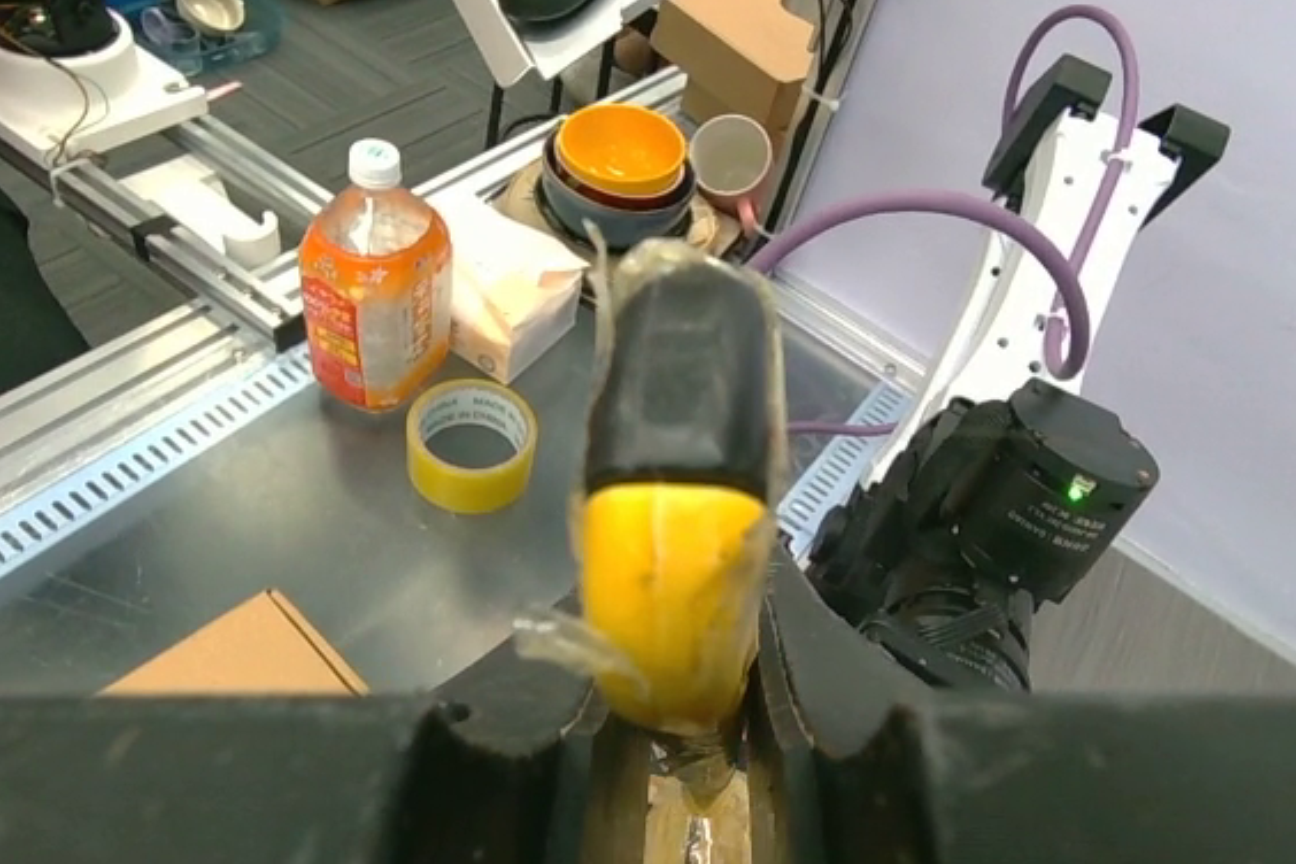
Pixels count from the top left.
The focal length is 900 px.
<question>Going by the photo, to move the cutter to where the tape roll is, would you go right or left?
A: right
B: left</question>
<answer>B: left</answer>
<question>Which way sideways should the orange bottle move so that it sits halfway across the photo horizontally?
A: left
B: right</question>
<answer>B: right</answer>
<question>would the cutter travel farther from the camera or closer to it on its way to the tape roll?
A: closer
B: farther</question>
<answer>B: farther</answer>
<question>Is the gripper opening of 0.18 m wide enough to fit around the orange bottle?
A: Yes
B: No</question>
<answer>A: Yes</answer>
